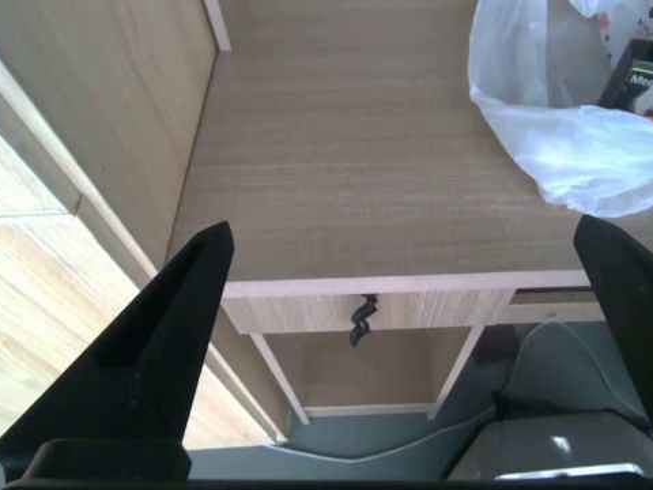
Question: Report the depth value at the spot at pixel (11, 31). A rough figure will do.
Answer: 23 cm

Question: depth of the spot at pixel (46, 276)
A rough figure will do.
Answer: 35 cm

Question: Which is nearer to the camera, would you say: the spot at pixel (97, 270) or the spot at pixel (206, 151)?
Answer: the spot at pixel (97, 270)

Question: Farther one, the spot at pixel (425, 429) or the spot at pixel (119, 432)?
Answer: the spot at pixel (425, 429)

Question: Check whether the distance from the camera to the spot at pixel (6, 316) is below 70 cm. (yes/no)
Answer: yes

